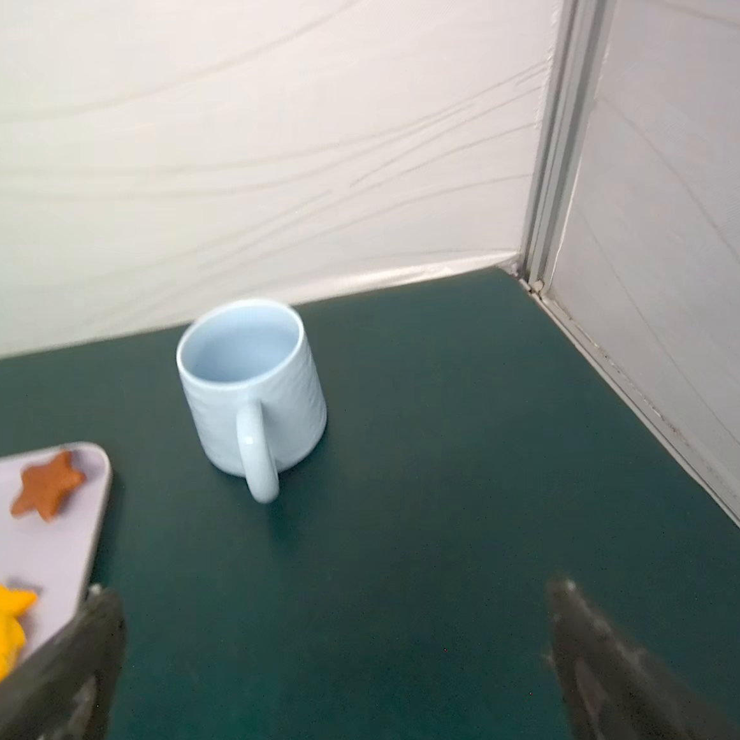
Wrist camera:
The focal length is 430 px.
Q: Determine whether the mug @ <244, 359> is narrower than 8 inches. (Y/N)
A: Y
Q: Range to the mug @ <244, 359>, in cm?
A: 34.8 centimeters
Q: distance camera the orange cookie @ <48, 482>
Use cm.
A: 32.1 centimeters
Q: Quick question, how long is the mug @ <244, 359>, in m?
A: 0.137 meters
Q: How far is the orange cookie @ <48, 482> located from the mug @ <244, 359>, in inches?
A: 6.6 inches
